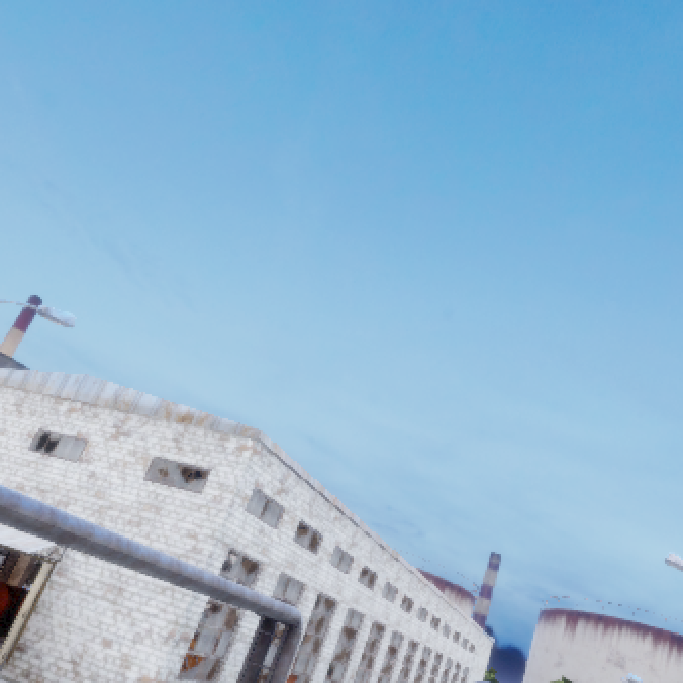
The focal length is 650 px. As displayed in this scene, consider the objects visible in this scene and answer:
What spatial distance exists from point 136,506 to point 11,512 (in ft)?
49.4

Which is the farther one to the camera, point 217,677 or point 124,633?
point 217,677

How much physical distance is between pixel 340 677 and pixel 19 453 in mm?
21144

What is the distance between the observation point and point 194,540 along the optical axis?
2438 centimetres

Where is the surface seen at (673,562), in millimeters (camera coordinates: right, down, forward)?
(10333, 6926, 18075)

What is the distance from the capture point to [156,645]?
22589mm

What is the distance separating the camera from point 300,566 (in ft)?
98.1

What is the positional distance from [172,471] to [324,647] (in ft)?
43.6

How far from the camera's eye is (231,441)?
1034 inches

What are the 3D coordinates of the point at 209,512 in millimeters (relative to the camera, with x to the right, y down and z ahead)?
(-4957, 6783, 24841)

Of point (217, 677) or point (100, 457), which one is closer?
point (217, 677)

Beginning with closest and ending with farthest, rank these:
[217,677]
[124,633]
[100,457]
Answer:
[124,633], [217,677], [100,457]

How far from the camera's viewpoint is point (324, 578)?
106 ft

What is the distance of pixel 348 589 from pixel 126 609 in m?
14.5

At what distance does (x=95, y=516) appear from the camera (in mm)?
26611

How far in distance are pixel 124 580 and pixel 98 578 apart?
3.92 feet

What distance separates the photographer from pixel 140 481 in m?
26.8

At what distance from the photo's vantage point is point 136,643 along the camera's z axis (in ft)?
75.2

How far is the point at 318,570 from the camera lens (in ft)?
103

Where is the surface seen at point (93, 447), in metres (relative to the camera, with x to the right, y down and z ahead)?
(-10.28, 4.86, 28.60)

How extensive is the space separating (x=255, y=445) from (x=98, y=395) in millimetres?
8241

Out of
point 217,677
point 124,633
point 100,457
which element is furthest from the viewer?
point 100,457
